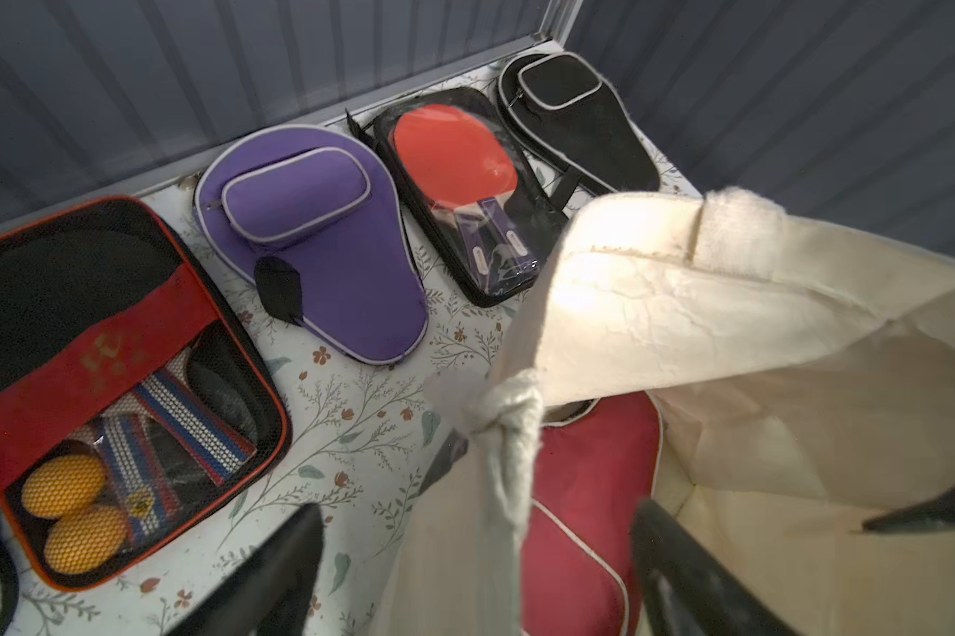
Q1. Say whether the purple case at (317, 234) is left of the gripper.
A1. Yes

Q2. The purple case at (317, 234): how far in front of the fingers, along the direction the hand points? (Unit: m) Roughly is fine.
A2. 0.31 m ahead.

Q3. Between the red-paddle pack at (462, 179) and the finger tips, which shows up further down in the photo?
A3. In the photo, the finger tips appear further down.

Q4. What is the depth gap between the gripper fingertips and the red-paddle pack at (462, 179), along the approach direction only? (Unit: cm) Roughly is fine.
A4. 39 cm.

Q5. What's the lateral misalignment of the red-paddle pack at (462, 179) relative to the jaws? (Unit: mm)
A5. Best guess: 14 mm left.

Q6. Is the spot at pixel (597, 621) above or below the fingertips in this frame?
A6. In the frame, the spot at pixel (597, 621) is below the fingertips.

